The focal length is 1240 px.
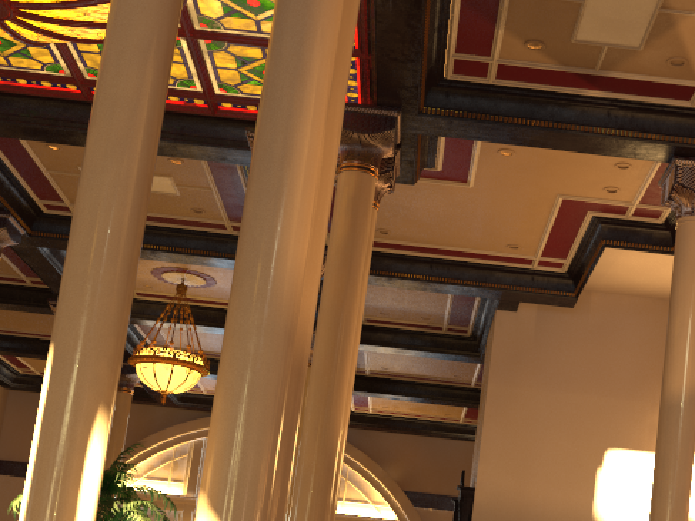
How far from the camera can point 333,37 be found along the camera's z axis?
258 inches

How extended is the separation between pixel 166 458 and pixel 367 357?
7.68 metres

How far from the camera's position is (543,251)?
1550cm

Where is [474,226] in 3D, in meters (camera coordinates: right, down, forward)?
(1.53, -0.39, 14.94)

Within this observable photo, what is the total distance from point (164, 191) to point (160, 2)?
28.8 feet

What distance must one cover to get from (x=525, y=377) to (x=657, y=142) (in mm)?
6091

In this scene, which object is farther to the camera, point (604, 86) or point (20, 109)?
point (20, 109)

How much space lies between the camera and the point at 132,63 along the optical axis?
21.1 feet

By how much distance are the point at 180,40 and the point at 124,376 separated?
13085 mm

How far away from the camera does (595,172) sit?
508 inches

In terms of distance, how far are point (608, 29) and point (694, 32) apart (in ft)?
2.21

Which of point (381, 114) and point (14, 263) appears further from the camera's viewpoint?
point (14, 263)

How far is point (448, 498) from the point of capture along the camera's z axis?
27.4 metres

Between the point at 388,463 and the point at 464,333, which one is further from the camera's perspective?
the point at 388,463

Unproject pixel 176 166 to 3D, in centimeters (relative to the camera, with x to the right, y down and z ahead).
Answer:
(-191, -102, 1439)

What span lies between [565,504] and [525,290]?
2929 millimetres

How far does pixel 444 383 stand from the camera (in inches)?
920

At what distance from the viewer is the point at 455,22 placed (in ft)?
34.1

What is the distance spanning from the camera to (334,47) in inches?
259

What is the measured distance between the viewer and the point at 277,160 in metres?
6.27

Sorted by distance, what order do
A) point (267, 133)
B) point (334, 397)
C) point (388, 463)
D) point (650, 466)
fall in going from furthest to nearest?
point (388, 463) > point (650, 466) > point (334, 397) > point (267, 133)

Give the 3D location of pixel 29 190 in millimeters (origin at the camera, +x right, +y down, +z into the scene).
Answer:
(-3886, -811, 15822)

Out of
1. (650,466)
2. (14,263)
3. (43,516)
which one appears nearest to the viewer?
(43,516)
